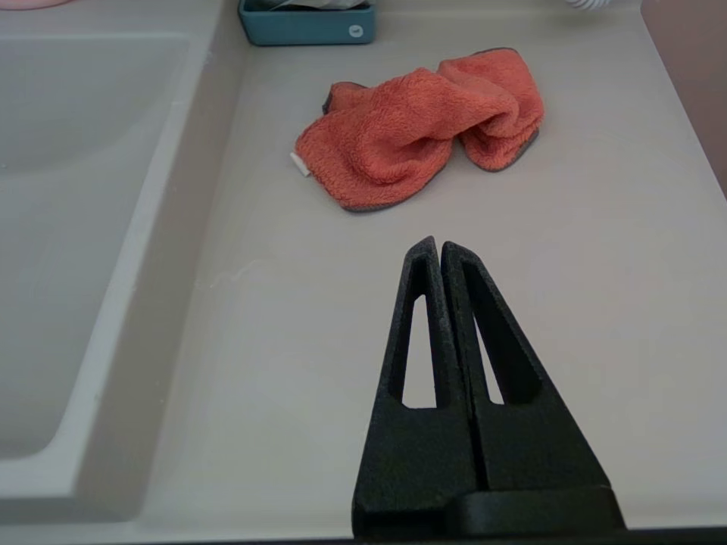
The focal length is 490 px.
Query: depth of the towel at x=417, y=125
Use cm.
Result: The depth is 31.7 cm.
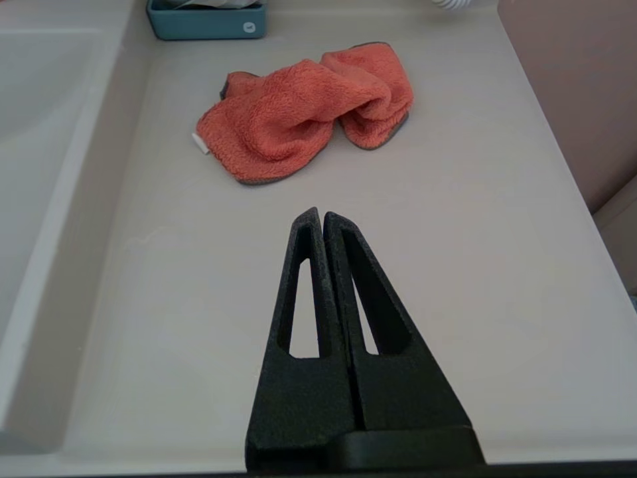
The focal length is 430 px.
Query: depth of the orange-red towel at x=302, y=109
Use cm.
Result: The depth is 31.9 cm.
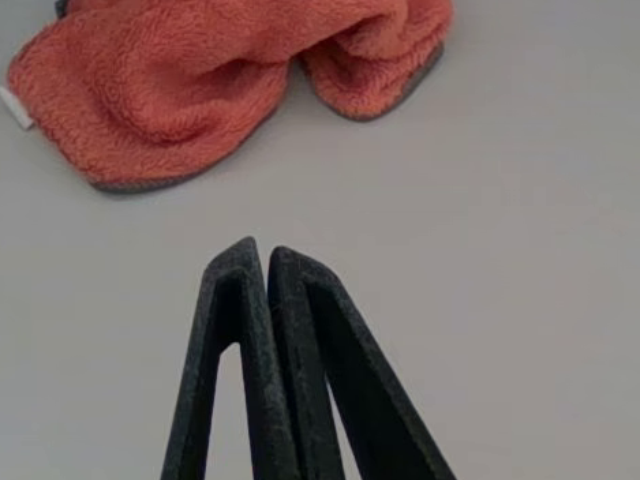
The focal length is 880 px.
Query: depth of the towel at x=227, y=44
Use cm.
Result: The depth is 32.7 cm.
